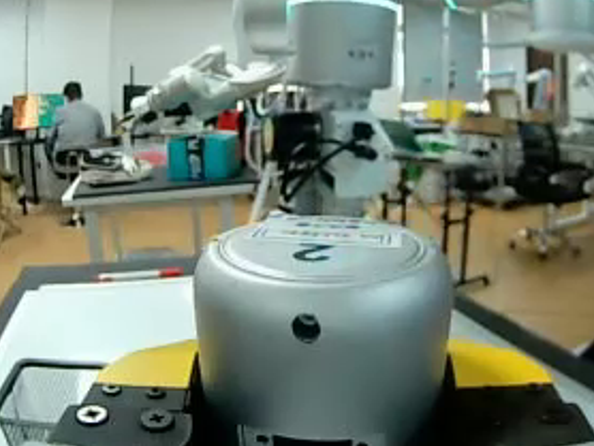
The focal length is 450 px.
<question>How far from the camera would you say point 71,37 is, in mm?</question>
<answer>~4283 mm</answer>
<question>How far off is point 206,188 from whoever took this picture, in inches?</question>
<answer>~62.3 in</answer>
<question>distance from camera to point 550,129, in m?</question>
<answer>~3.043 m</answer>
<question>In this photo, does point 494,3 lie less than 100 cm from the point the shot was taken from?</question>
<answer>yes</answer>
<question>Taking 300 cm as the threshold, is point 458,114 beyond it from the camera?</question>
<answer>yes</answer>
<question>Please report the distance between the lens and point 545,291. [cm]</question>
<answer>~223.7 cm</answer>
